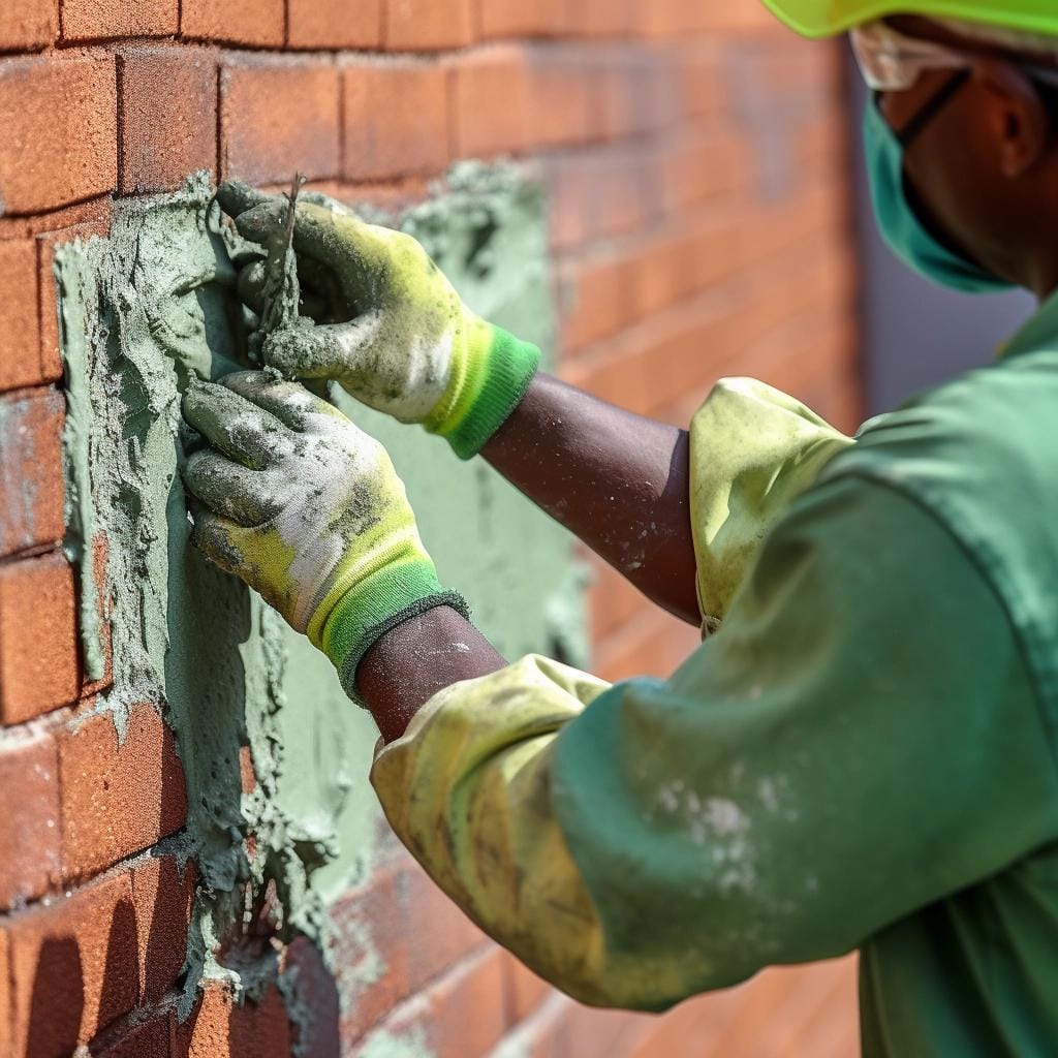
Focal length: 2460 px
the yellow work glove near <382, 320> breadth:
0.3 feet.
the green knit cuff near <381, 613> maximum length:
0.3 feet.
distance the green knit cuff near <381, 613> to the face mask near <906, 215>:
1.3 feet.
